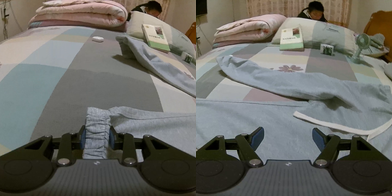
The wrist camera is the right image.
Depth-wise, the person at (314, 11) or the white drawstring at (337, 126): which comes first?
That would be the white drawstring.
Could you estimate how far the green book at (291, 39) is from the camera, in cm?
Roughly 73.7 cm.
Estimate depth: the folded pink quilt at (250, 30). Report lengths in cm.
Its depth is about 89.5 cm.
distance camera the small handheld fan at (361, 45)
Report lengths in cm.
Approximately 53.9 cm.
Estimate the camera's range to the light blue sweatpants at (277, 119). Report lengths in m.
0.275 m or so.
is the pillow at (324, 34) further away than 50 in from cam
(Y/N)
N
